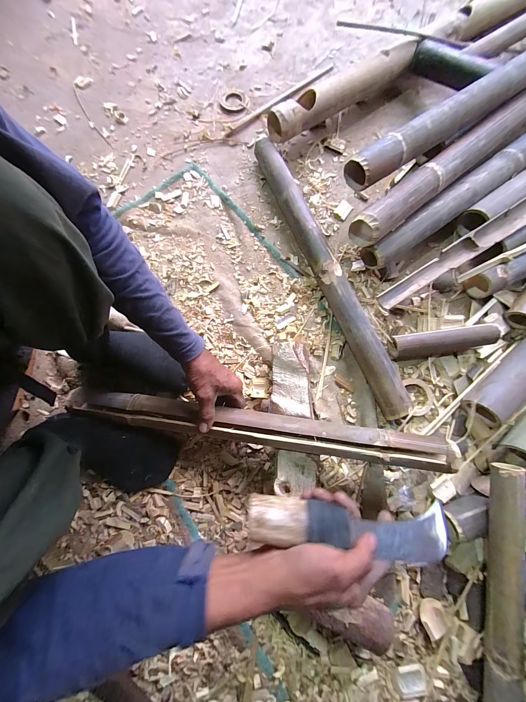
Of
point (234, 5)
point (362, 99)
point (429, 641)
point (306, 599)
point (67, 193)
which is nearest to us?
point (67, 193)

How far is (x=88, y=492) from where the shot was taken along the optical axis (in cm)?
48.5

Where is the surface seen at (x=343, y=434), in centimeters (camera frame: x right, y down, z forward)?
(12.8, 13.2, 40.9)

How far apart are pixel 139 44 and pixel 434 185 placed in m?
0.83

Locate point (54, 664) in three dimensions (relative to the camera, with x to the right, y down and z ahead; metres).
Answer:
(-0.170, 0.255, 0.209)

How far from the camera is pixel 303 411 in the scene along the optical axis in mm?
467

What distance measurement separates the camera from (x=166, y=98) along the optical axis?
0.64 metres

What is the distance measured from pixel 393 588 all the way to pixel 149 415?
0.53 meters

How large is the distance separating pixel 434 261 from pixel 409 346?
0.591 ft

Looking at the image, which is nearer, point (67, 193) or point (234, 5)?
point (67, 193)

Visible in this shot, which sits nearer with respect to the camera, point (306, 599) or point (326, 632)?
point (306, 599)

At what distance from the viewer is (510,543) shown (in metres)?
0.39

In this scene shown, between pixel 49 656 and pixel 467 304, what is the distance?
79.4 cm

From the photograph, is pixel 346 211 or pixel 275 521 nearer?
pixel 275 521

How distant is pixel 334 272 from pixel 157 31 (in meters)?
0.81

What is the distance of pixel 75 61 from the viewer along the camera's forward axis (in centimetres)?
66.0

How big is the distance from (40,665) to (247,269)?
1.906 ft

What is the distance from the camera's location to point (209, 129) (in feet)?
2.06

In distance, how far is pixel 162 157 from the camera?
2.032 ft

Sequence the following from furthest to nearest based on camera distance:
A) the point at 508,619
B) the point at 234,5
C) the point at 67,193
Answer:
the point at 234,5
the point at 508,619
the point at 67,193

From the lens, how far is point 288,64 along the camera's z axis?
0.67 m

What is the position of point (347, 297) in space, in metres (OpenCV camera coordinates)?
(0.164, -0.105, 0.500)

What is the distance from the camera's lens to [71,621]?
0.23 metres
